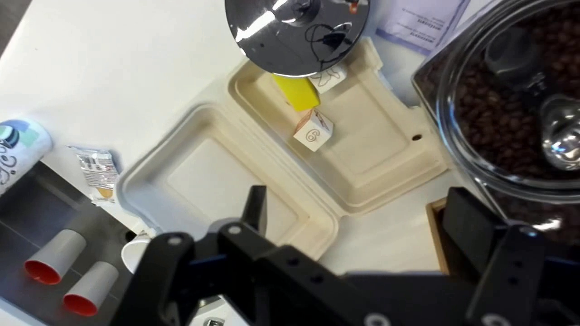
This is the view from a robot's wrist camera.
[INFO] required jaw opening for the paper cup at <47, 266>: 8.2 centimetres.
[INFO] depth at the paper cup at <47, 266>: 82.9 centimetres.
